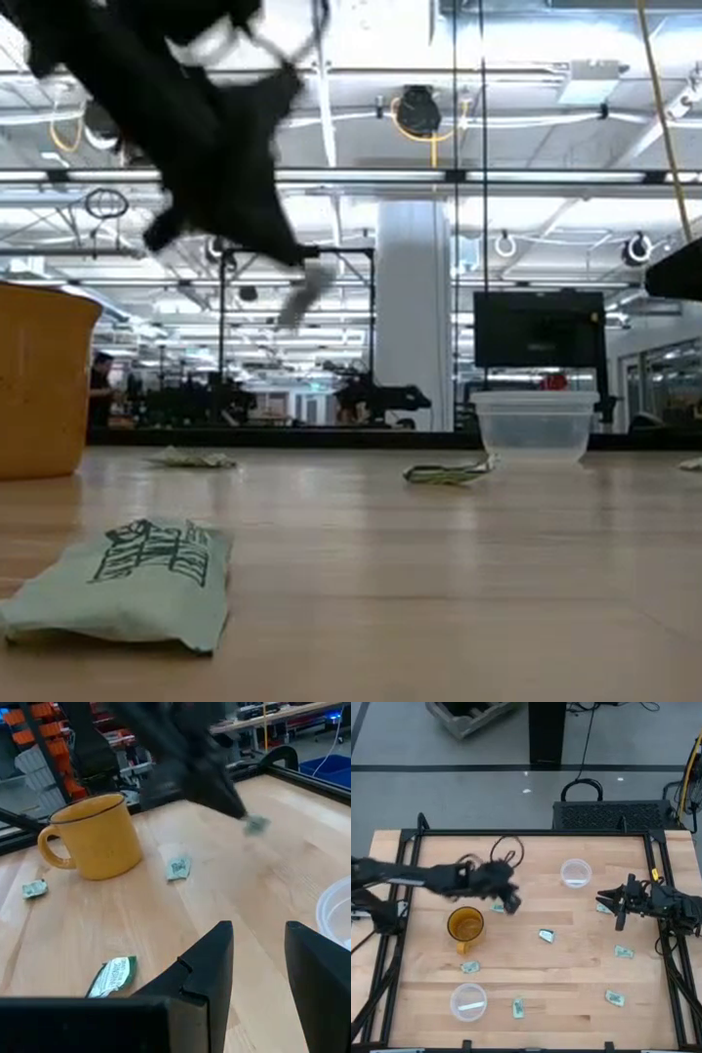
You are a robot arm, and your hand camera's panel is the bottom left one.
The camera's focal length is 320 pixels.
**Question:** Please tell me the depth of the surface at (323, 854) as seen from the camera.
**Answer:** Roughly 14.6 in

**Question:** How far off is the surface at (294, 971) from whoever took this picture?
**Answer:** Roughly 3.5 in

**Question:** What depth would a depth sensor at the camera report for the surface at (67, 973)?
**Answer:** Roughly 12.8 in

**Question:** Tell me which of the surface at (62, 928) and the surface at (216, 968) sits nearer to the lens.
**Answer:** The surface at (216, 968)

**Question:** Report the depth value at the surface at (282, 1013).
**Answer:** Roughly 8.5 in

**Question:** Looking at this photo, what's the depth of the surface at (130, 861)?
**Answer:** Roughly 18.6 in

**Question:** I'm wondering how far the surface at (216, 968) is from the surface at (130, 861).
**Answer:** Roughly 16.2 in

